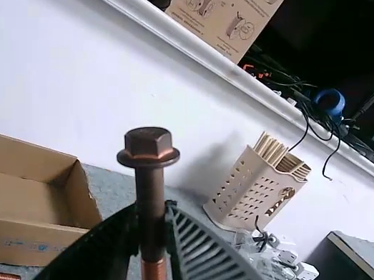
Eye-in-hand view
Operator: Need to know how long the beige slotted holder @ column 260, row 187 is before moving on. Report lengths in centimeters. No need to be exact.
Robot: 23 centimetres
